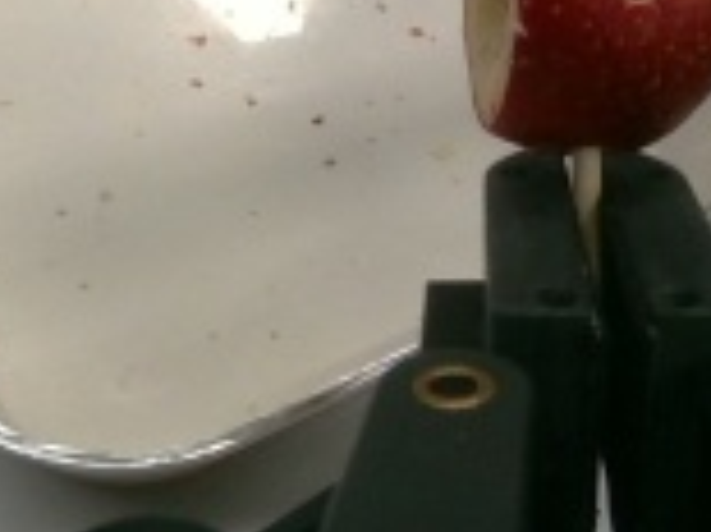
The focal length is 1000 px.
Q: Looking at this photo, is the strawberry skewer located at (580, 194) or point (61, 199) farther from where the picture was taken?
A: Point (61, 199) sits farther back.
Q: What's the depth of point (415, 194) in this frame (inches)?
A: The depth is 7.3 inches.
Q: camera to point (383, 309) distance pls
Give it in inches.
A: The camera is 6.6 inches from point (383, 309).
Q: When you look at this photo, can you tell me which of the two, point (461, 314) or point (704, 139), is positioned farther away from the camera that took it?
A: Point (704, 139) is more distant.
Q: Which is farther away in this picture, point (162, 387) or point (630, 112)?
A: Point (162, 387) is the farther one.
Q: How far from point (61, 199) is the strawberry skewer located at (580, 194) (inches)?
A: 4.2 inches or so.
